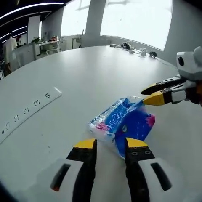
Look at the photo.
> am i right that the blue plastic packet @ (x=123, y=122) is further from camera than the white tabletop @ (x=78, y=80)
Return a boolean.
False
> Looking at this photo, is the point at (x=60, y=95) farther from the camera than the point at (x=145, y=123)? Return a boolean.
True
> what is distance of the point at (x=113, y=144) to the camera
No need to be exact.
Roughly 5 in.
> Depth estimate for the point at (x=53, y=59), please. No need to be exact.
Roughly 20 in.
> Find the distance between the point at (x=153, y=42) and the camera. No need to be exact.
Roughly 55 in.
> the depth at the point at (x=132, y=52)? No need to be exact.
Roughly 36 in.
> Give the depth of the point at (x=159, y=45) relative to the camera. No need to be exact.
Roughly 53 in.
